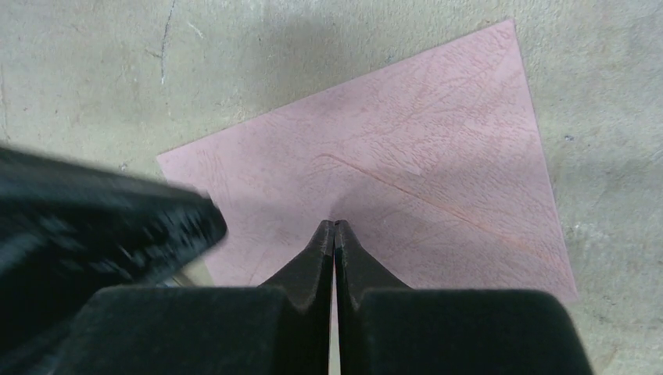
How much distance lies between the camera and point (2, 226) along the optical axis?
56mm

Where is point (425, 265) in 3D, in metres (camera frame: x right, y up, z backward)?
(0.038, -0.032, -0.148)

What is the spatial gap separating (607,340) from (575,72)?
0.354 feet

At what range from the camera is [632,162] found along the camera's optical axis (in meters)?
0.118

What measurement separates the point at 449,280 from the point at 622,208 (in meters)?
0.069

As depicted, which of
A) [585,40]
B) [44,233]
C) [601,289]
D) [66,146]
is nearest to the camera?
[44,233]

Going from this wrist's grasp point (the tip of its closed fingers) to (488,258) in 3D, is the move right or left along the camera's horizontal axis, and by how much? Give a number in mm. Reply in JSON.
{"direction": "right", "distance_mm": 65}

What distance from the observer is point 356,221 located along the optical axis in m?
0.151

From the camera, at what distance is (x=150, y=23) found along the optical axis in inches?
5.99

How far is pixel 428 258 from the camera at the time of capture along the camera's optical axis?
147mm

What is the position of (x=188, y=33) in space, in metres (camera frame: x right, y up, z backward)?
(-0.066, 0.070, -0.149)

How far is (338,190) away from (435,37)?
71 millimetres

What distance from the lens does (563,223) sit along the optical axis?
0.130m

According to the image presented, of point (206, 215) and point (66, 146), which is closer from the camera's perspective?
point (206, 215)

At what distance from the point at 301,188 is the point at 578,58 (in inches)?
4.53

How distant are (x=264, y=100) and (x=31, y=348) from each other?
0.112 metres

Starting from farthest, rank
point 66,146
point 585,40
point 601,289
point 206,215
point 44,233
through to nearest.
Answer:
point 66,146 → point 601,289 → point 585,40 → point 206,215 → point 44,233

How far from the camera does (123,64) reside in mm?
161

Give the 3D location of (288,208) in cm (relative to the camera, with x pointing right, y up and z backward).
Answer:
(-2.3, -0.8, -15.8)

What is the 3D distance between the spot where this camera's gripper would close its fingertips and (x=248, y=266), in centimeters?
5.2

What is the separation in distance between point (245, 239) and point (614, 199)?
0.511 feet

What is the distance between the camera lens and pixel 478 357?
0.100ft

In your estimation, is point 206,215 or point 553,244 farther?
point 553,244

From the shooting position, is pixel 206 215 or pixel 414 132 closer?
pixel 206 215

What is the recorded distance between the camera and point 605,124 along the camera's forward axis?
0.385 ft

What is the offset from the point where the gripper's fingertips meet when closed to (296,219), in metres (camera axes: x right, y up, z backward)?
(-0.017, 0.013, -0.010)

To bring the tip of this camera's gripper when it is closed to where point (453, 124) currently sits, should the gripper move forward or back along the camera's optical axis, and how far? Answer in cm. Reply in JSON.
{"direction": "back", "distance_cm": 1.8}
